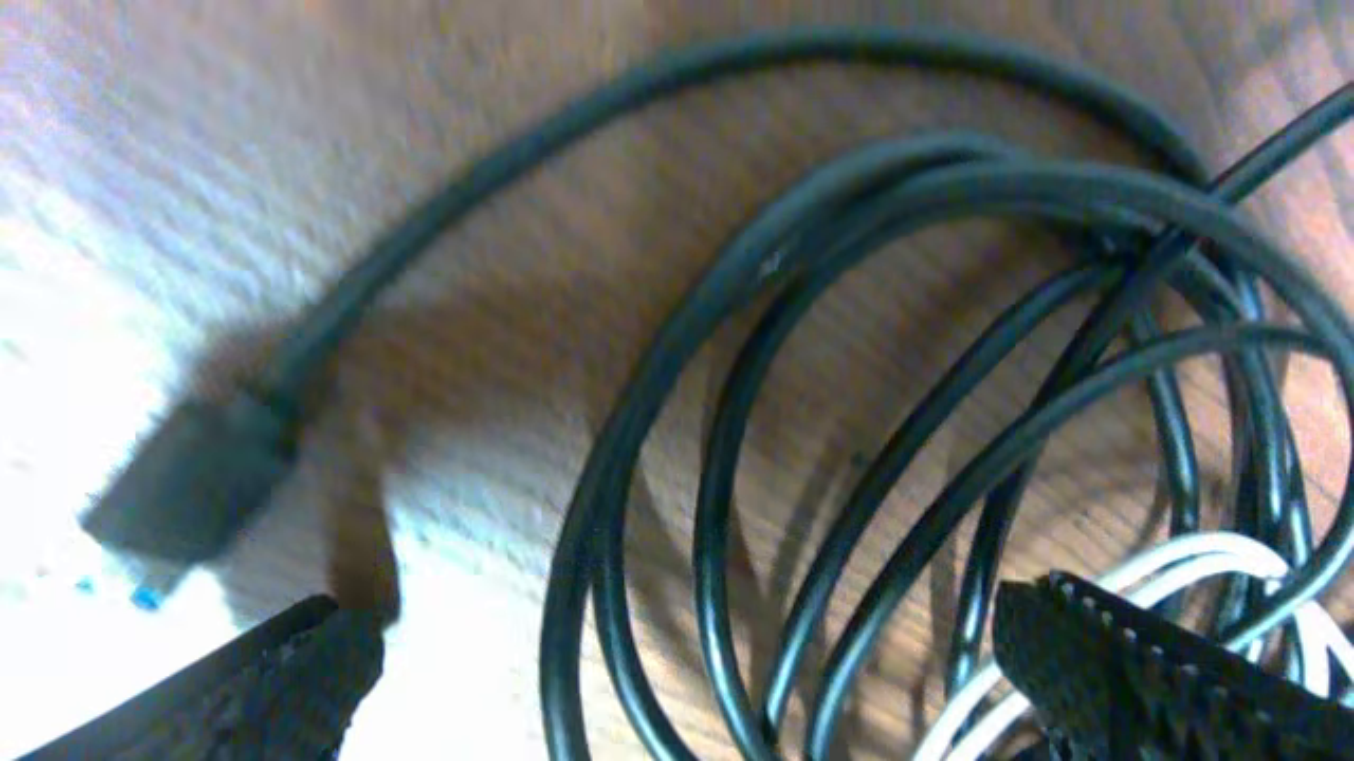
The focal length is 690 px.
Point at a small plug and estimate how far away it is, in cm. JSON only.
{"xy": [208, 466], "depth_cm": 8.5}
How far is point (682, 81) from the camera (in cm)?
8.9
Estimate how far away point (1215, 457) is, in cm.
13.4
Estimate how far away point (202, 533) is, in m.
0.086
